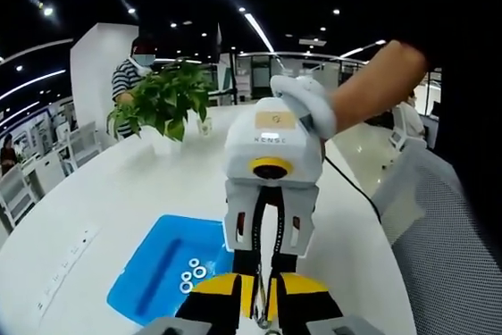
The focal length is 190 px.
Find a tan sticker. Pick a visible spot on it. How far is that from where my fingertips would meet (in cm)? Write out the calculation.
Where the fingertips would meet: pixel (263, 277), depth ≈ 11.6 cm
Tan sticker: pixel (266, 119), depth ≈ 11.4 cm
Forward = object depth - fingertip depth = 11.4 - 11.6 = -0.2 cm
Right of the fingertips ≈ 0.2 cm
Down from the fingertips ≈ -10.3 cm
Total distance = sqrt(forward^2 + right^2 + down^2) = sqrt((-0.2)^2 + 0.2^2 + (-10.3)^2) = 10.3 cm
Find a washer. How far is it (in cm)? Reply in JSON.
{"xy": [201, 271], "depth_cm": 24.0}
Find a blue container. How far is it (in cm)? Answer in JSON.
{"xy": [145, 293], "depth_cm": 19.6}
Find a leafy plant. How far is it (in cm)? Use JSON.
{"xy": [165, 95], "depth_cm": 45.7}
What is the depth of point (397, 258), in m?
0.273
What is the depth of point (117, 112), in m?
0.460
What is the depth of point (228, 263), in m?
0.231
